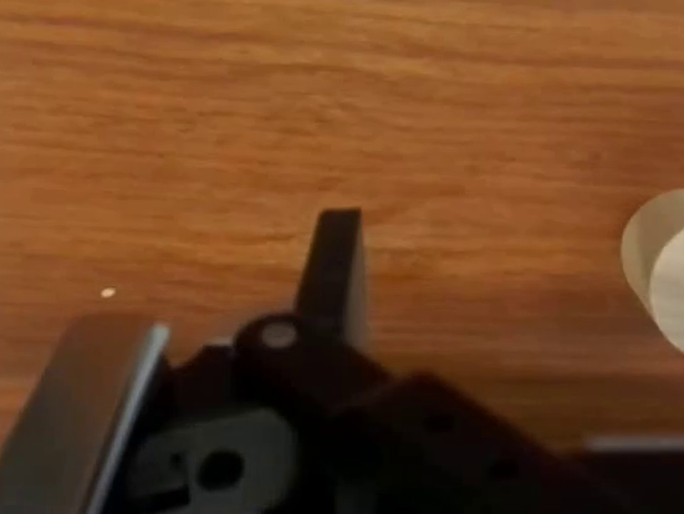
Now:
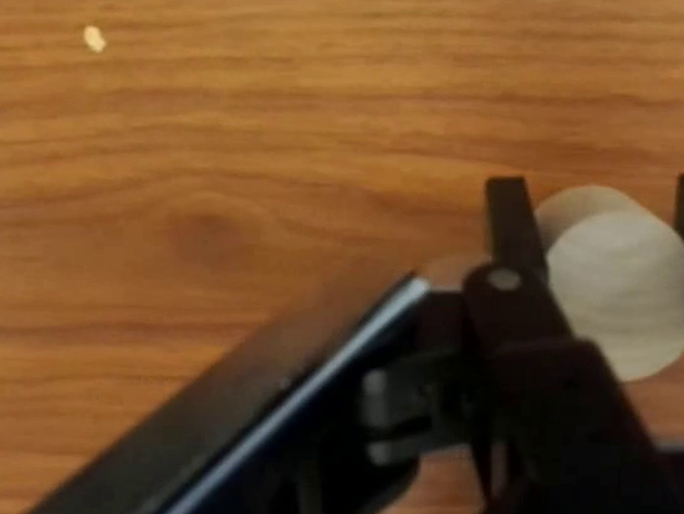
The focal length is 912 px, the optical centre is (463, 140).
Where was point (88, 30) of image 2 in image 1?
out of view
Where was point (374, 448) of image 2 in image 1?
on the gripper
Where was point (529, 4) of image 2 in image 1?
out of view
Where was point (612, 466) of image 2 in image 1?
on the gripper
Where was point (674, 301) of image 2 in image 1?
moved
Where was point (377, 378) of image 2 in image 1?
on the gripper
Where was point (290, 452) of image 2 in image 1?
on the gripper
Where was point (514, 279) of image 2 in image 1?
on the gripper
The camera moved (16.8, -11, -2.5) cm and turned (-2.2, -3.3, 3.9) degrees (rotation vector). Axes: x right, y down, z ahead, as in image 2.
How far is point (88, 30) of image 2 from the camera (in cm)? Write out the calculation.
In image 1: out of view, so can't triangulate
Depth ≈ 21.0 cm
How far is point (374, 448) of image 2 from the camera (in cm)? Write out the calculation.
In image 1: it moves with the camera, so can't triangulate
Depth ≈ 12.0 cm
